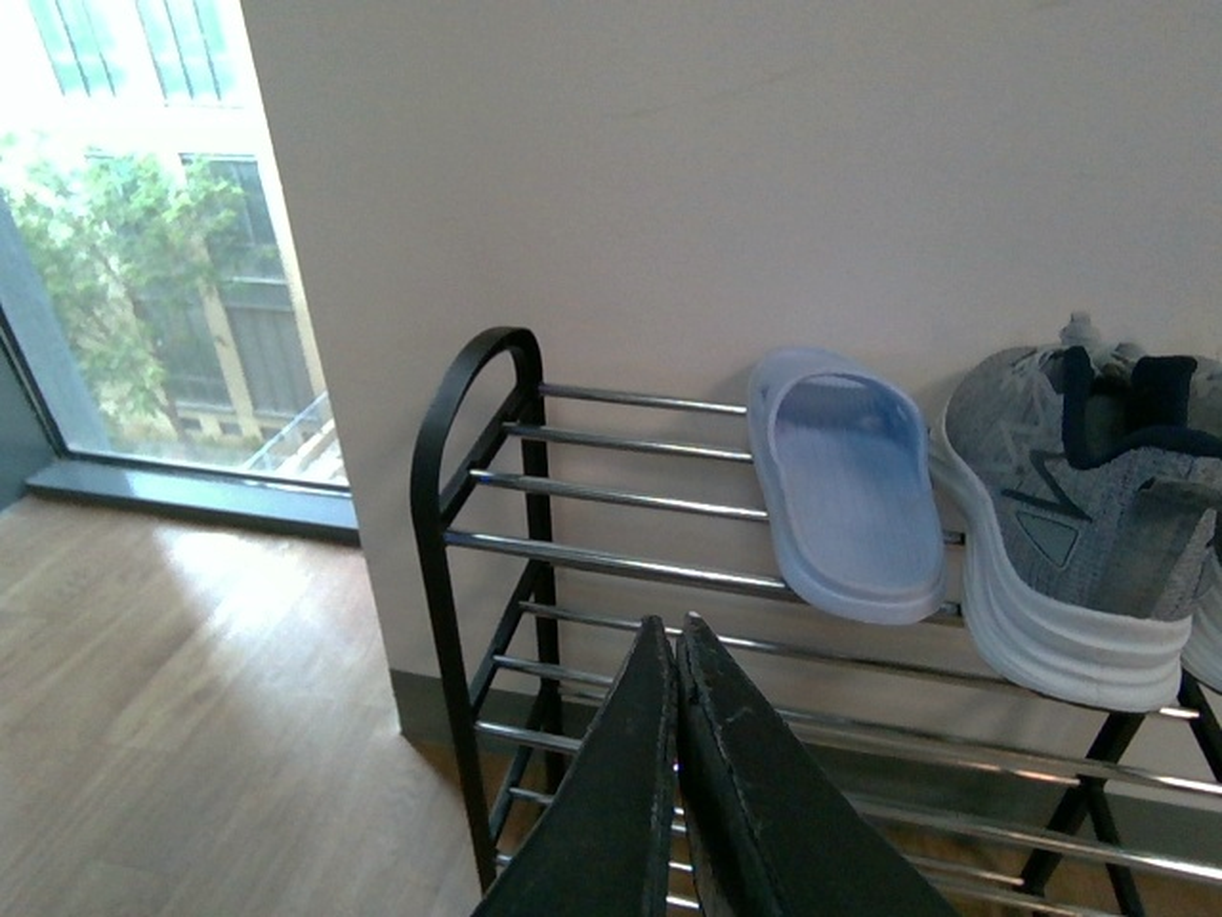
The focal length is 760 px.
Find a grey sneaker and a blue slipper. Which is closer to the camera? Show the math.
Grey sneaker: at (1070, 514), depth: about 29.0 cm
Blue slipper: at (848, 490), depth: about 40.7 cm
Depths: 29.0 < 40.7
Answer: grey sneaker
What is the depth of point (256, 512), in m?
1.321
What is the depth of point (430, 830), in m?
0.833
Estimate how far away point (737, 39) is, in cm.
43.0
